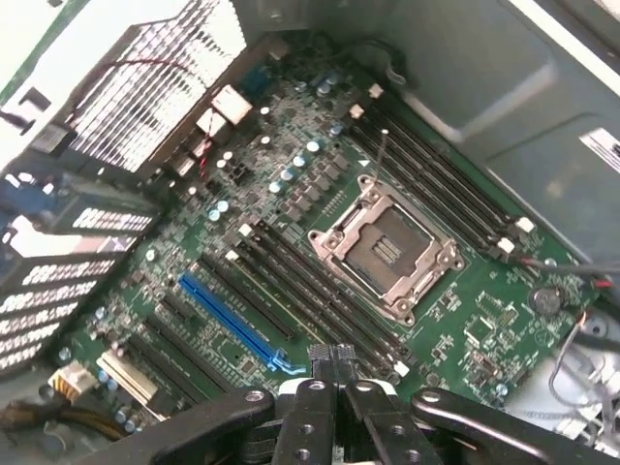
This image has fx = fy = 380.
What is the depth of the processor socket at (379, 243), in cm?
28.1
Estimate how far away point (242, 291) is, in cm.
28.0
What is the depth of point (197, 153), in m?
0.276
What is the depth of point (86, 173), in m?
0.210
